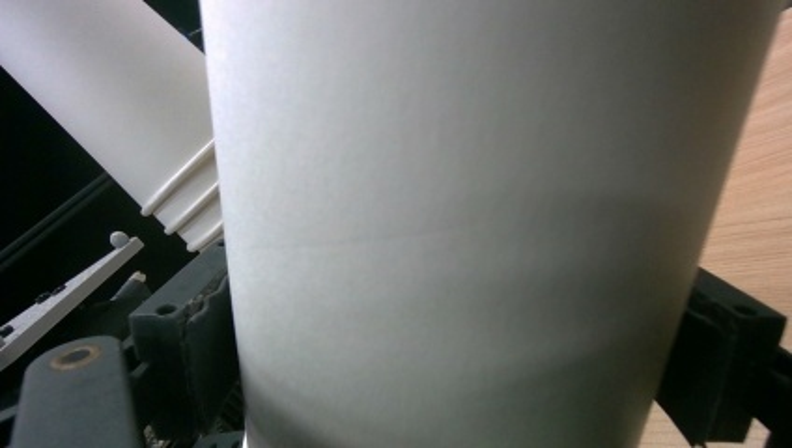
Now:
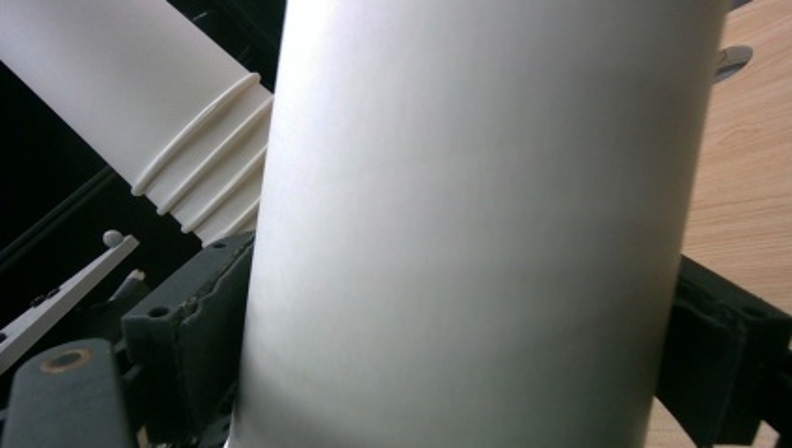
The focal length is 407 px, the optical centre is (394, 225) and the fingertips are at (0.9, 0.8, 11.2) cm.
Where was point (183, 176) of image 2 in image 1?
[191, 201]
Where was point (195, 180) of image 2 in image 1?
[202, 205]
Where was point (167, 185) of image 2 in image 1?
[176, 208]
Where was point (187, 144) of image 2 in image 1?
[192, 175]
